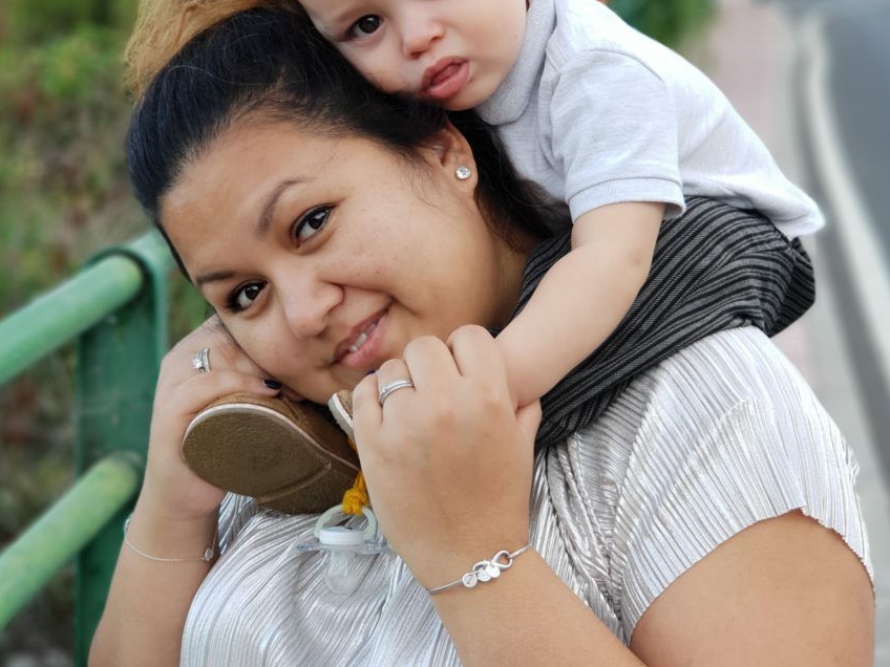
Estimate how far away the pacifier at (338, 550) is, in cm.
158.4
